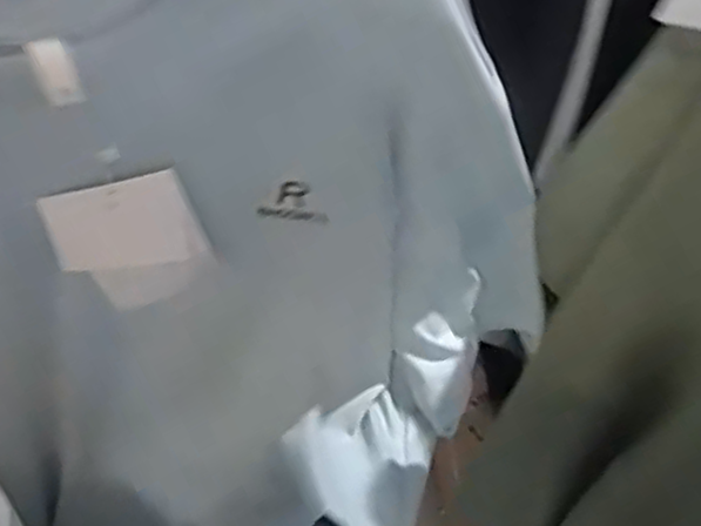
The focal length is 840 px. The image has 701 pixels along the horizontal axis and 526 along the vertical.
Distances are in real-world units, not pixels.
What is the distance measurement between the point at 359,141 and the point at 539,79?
212mm

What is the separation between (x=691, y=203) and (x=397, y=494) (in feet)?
0.755

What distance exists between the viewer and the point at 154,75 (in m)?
0.404

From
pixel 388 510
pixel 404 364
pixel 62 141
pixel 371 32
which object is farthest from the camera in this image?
pixel 404 364

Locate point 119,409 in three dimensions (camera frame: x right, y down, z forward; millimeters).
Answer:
(-161, 102, 589)

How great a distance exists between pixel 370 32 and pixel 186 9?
0.273ft

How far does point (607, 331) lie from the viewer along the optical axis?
0.577 meters

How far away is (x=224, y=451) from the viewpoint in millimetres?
605

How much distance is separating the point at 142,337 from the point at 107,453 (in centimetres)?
9.4

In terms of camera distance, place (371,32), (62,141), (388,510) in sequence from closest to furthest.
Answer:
(371,32) < (62,141) < (388,510)

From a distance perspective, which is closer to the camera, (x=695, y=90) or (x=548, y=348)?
(x=695, y=90)

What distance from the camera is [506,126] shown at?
0.469 m

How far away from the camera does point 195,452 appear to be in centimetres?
60.5

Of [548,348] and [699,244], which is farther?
[548,348]

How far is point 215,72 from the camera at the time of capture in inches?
15.98

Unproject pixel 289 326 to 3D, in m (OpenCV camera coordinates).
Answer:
(-0.041, 0.043, 0.569)

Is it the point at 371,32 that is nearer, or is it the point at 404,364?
the point at 371,32

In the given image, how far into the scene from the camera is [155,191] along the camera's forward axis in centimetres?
47.6

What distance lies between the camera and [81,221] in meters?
0.478

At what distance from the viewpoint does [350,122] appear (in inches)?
17.51

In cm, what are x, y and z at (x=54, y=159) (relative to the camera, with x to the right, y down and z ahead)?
(-15.3, -5.4, 43.9)

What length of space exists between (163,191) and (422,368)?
19.8 cm

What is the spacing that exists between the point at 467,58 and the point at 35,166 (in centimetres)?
22.8
